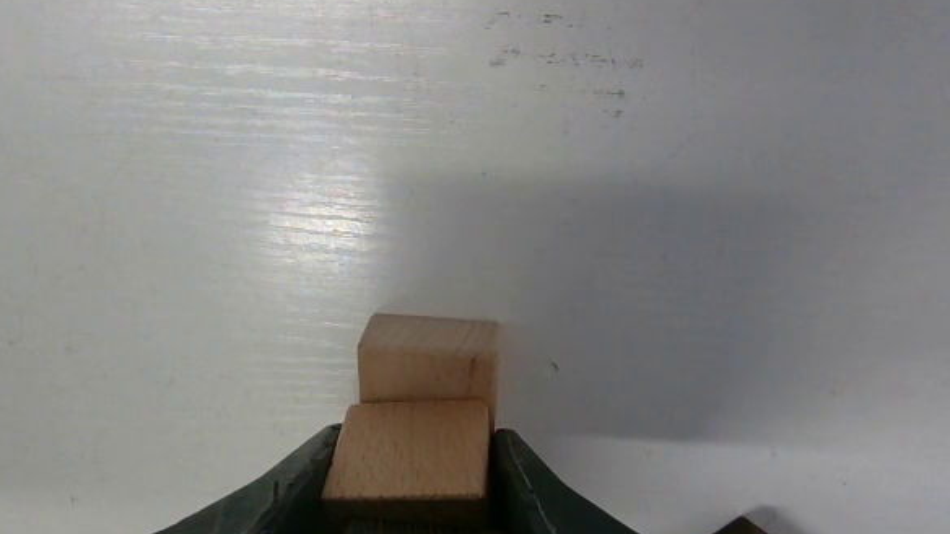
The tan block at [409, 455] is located 2.2 centimeters from the end effector's fingertips.
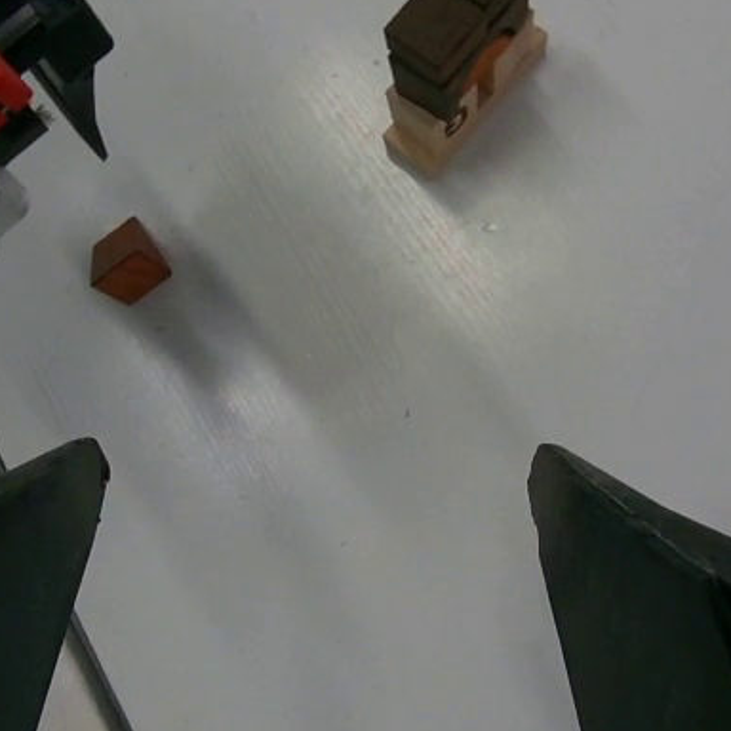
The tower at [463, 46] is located 20.8 centimeters from the end effector's fingertips.
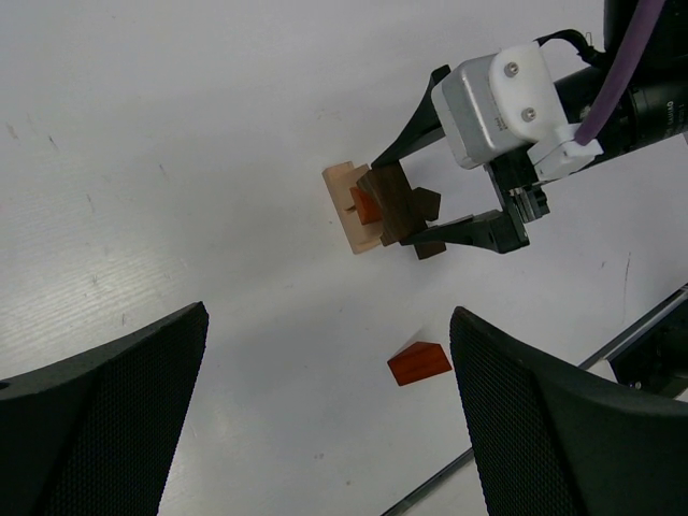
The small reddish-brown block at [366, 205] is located 23.5 centimeters from the end effector's fingertips.
